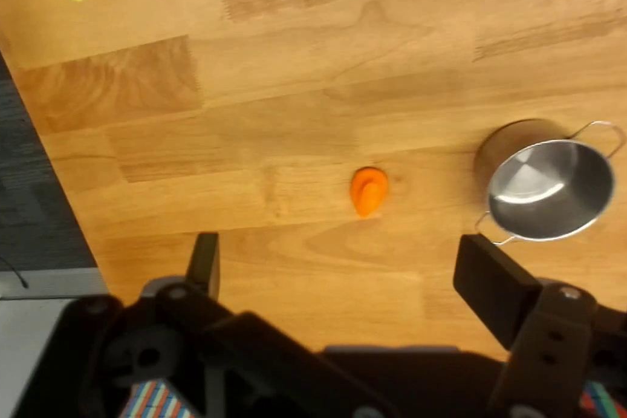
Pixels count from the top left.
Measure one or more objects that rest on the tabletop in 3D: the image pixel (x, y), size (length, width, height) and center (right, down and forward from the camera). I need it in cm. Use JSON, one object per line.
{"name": "orange toy", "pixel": [369, 189], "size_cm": [4.4, 3.8, 2.7], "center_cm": [5.6, -2.2, 48.1]}

